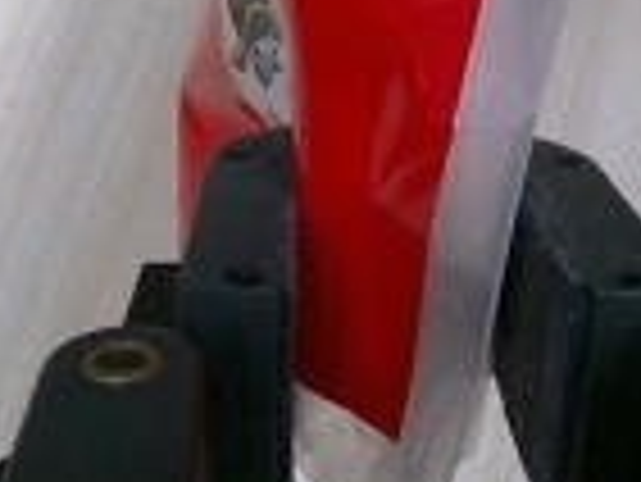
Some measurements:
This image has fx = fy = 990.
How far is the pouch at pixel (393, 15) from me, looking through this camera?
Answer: around 0.089m
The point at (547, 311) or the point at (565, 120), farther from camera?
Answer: the point at (565, 120)
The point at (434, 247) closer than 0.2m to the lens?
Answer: yes
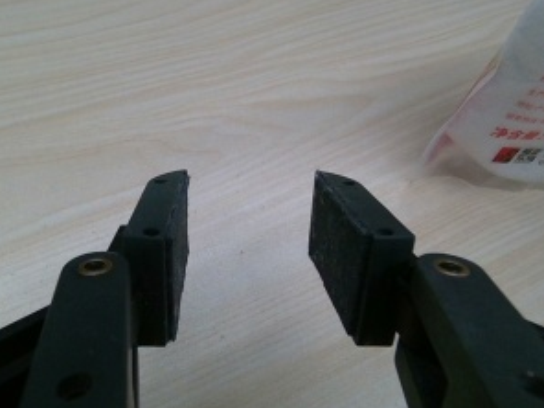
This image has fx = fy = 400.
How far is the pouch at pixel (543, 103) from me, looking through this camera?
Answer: around 0.159m
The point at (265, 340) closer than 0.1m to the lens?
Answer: no
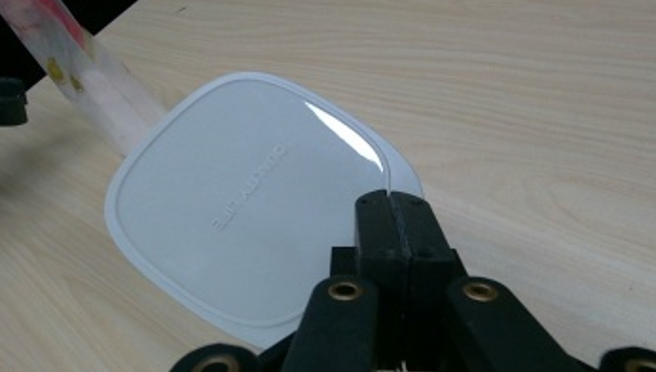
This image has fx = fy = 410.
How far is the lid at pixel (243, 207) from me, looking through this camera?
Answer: around 0.126m
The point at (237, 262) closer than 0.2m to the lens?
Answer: yes
